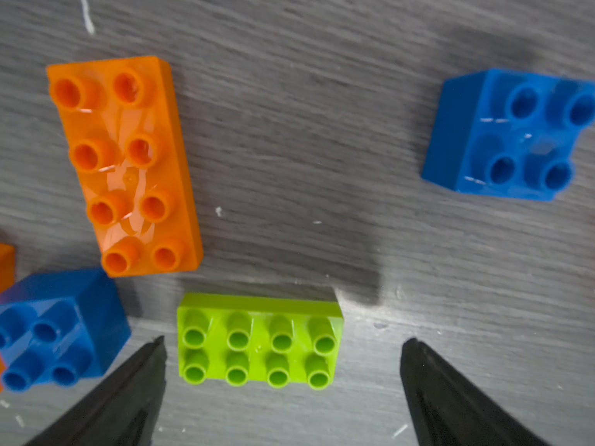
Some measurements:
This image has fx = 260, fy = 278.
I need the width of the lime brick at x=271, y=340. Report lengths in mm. Just about 31 millimetres.
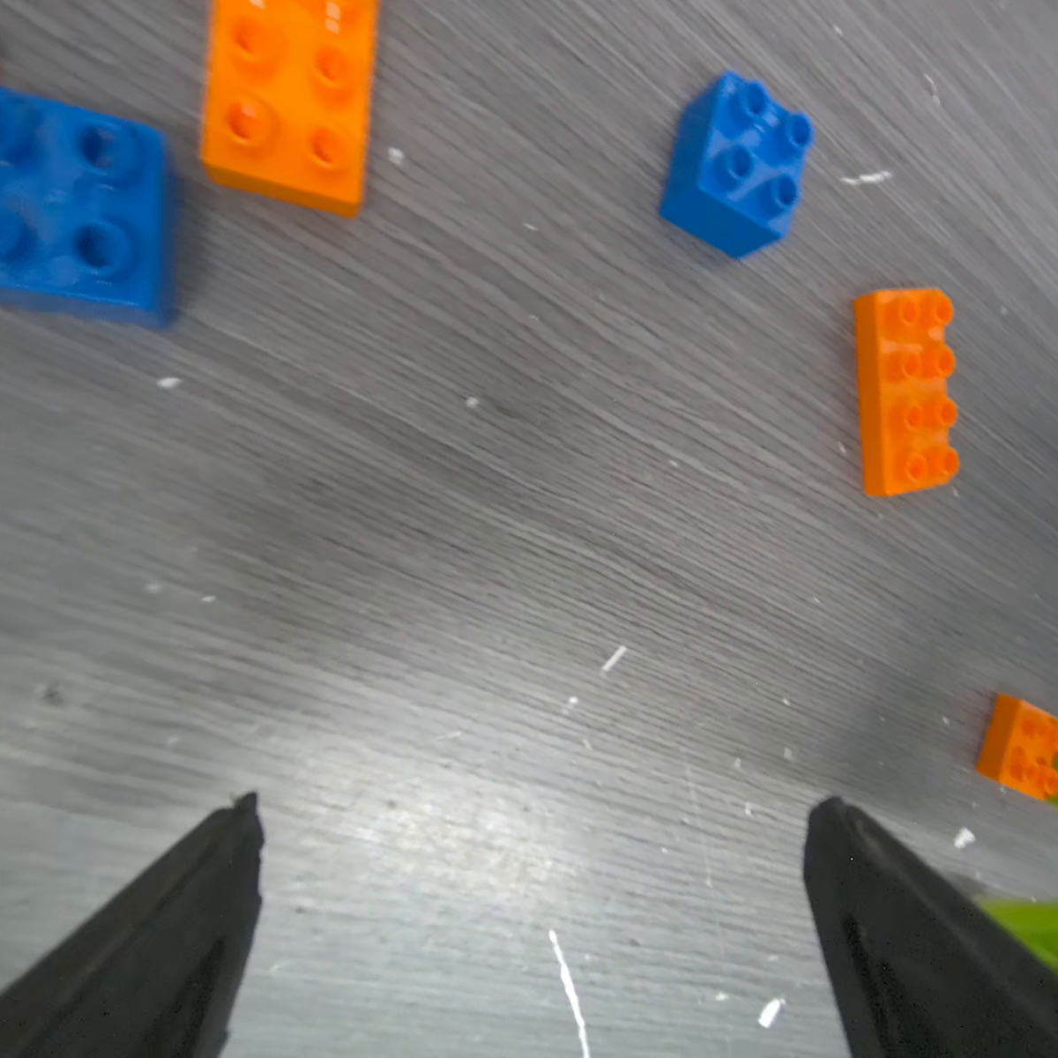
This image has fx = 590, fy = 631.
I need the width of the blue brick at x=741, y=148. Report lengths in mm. Just about 36 millimetres.
